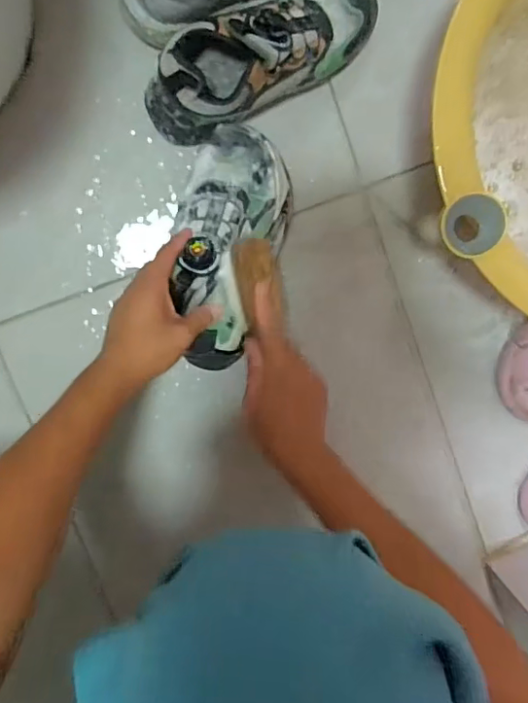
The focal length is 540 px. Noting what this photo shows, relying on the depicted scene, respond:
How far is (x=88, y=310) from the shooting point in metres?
0.532

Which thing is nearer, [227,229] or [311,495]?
[311,495]

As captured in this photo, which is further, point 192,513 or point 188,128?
point 192,513

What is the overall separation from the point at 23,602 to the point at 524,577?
52.5 cm

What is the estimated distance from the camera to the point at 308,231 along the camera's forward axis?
0.528 metres

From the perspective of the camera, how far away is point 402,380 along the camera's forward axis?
0.570 meters

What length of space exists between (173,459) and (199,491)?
45 mm

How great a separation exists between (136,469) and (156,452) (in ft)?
0.085

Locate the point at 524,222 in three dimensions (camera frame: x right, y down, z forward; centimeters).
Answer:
(23.0, -11.6, 48.6)

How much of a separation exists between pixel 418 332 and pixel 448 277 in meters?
0.062

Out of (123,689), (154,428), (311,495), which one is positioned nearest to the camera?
(123,689)

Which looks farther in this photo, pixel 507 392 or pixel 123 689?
pixel 507 392

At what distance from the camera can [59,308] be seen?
20.77 inches

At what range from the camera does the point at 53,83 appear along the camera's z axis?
489 millimetres

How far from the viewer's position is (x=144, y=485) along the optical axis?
0.564 metres

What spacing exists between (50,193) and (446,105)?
0.361 meters

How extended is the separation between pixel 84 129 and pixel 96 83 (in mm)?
45

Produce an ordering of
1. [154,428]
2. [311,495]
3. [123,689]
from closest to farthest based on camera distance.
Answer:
[123,689] < [311,495] < [154,428]

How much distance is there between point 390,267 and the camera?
0.543m

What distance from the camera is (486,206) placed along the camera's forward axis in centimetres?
41.1

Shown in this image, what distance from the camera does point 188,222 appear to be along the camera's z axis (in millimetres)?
485

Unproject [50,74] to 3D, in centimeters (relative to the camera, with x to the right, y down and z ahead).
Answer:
(-20.3, -26.3, 48.7)

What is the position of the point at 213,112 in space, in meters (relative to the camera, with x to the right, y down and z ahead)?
(-0.043, -0.202, 0.442)
